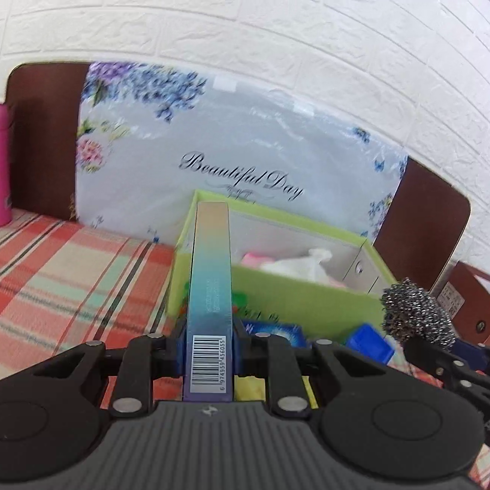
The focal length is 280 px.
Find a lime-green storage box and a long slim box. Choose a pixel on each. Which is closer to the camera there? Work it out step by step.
Lime-green storage box: pixel (288, 298), depth ≈ 27.1 cm
Long slim box: pixel (211, 271), depth ≈ 14.3 cm
Comparison: 14.3 < 27.1
Closer to the camera: long slim box
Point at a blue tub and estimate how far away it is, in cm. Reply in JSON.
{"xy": [369, 345], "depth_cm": 25.2}
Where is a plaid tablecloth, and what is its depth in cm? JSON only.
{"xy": [25, 283], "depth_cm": 27.9}
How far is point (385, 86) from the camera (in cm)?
29.8
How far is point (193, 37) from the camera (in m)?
0.292
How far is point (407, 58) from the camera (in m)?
0.264
